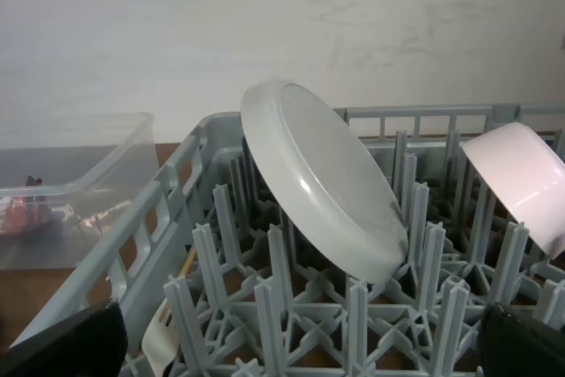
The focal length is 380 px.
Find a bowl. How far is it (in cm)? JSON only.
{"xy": [524, 182], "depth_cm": 27.9}
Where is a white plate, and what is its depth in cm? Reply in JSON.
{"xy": [324, 176], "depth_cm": 24.8}
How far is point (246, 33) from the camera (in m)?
0.54
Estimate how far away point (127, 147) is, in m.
0.39
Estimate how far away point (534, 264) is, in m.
0.31
